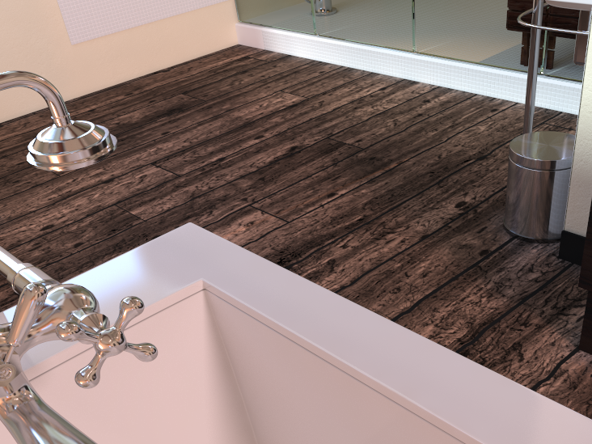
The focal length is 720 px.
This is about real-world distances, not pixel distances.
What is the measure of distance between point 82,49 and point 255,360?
10.7 ft

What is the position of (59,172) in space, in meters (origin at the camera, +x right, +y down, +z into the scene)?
(-0.98, -0.20, 3.01)

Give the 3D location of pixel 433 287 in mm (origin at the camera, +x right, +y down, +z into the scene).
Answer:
(389, 185, 2005)

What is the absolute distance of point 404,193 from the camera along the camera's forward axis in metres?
2.52

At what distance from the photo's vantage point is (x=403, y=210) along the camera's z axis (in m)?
2.41

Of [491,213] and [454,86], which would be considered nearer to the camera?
[491,213]

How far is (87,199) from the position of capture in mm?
2756

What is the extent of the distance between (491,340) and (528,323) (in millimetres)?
123

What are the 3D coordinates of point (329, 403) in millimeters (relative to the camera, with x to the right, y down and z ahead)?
(39, 212, 826)

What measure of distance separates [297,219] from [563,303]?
36.6 inches

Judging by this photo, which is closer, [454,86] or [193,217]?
[193,217]

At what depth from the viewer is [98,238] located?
2469mm

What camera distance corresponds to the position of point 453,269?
6.80 ft

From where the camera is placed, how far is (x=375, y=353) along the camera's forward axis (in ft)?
2.51

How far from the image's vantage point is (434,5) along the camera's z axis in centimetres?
331

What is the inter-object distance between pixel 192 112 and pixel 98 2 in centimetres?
86

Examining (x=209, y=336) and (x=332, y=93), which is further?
(x=332, y=93)

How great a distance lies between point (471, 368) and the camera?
2.38 ft

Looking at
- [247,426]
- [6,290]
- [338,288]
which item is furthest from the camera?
[6,290]

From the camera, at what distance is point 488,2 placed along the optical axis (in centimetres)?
310

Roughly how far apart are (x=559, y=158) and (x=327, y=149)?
3.70ft

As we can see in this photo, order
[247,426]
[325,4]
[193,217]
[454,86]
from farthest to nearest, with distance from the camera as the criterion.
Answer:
1. [325,4]
2. [454,86]
3. [193,217]
4. [247,426]

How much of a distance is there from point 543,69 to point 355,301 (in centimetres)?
162
